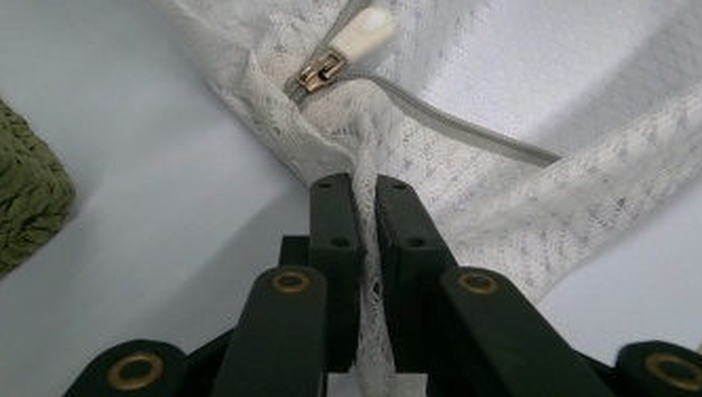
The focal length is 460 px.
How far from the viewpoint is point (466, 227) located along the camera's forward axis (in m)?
0.107

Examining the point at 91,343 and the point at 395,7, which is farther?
the point at 395,7

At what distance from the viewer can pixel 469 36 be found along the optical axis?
0.422ft

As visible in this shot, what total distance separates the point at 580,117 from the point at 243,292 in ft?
0.334

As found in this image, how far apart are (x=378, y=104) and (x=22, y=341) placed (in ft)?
0.321

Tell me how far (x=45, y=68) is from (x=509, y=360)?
4.90 inches

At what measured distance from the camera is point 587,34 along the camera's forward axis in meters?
0.138

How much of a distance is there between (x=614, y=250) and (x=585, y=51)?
0.187ft

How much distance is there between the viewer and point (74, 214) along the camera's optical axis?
0.346 ft

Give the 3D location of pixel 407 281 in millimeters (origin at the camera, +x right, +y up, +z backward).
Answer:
(8, -12, -67)

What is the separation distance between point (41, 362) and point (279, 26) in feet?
0.310

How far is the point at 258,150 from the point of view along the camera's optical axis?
0.387 feet

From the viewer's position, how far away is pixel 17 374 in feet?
0.313

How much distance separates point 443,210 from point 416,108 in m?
0.027

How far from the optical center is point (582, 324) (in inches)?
4.77

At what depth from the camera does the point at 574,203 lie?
0.368 feet

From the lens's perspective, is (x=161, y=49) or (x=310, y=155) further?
(x=161, y=49)

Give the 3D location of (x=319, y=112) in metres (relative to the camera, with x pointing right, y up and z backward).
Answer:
(-0.007, 0.020, -0.106)

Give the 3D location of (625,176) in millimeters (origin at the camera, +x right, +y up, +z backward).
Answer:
(67, 5, -116)

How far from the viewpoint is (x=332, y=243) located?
6.7 cm
